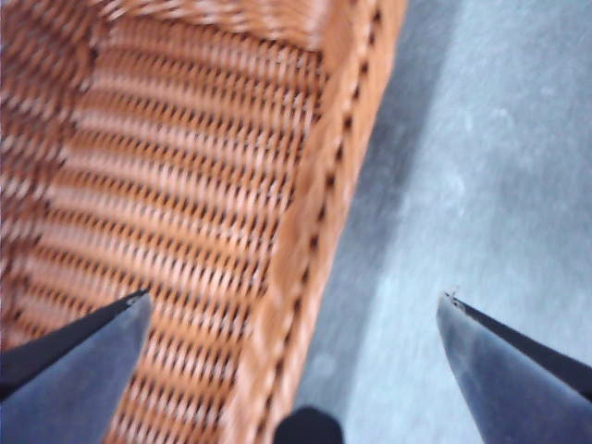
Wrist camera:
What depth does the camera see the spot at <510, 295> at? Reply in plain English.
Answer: It's 7 inches away.
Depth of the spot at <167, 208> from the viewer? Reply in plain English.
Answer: Roughly 8 inches from the viewpoint.
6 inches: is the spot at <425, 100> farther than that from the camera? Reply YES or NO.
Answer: YES.
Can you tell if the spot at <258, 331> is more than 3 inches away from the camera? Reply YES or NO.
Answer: YES.
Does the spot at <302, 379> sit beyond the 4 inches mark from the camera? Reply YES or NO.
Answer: YES.
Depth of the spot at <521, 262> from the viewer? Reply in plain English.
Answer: Maybe 7 inches.
